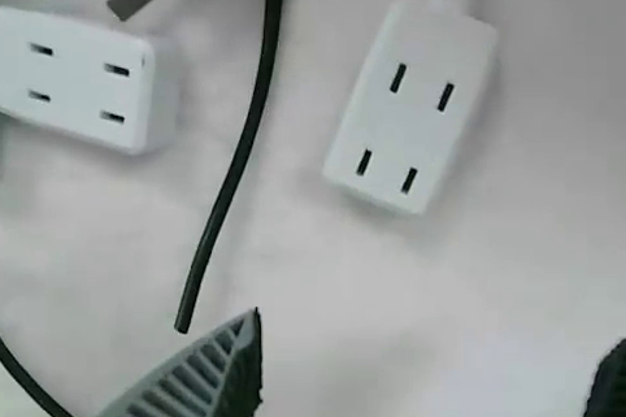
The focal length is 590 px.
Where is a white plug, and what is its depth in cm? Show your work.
Location: (422, 81)
Edge pixels: (365, 66), (472, 116)
Apparent size = √((472 − 365)² + (116 − 66)²) = 118 px
Real size ≈ 2.9 cm
Distance from the camera = focal length × real size / apparent size = 590 × 2.9 / 118 = 14.5 cm
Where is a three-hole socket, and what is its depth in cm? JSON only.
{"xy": [117, 70], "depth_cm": 15.0}
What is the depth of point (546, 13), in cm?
14.7
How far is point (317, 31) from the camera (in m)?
0.158
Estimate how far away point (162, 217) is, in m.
0.183
